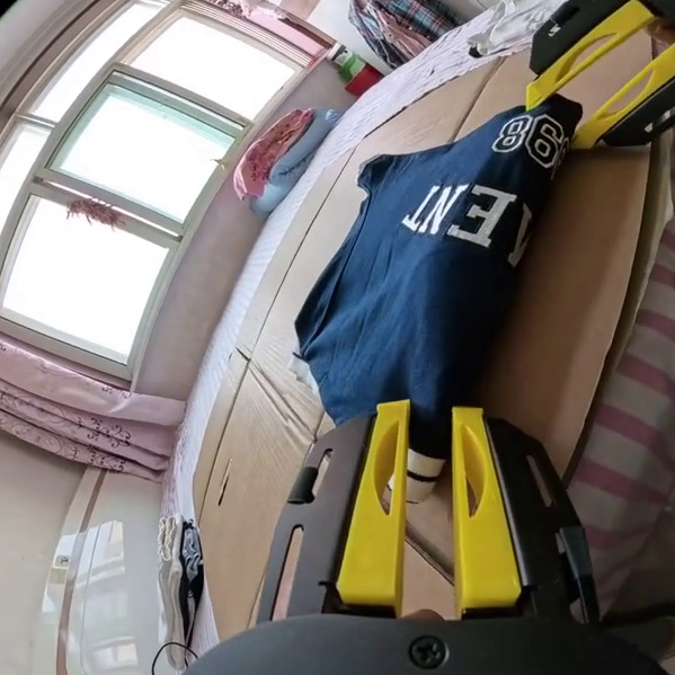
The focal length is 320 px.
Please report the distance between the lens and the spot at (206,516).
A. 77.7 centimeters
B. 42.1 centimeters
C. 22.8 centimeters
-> A
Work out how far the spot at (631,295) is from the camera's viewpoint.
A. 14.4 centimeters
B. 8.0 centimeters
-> A
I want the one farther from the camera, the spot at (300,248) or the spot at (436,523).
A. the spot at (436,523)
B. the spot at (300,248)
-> B
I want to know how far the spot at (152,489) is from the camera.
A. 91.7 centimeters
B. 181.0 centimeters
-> B
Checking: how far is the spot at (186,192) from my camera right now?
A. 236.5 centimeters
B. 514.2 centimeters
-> A
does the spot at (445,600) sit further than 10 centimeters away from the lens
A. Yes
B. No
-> A
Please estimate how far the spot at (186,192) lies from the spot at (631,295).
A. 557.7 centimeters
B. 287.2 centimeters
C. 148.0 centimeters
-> B
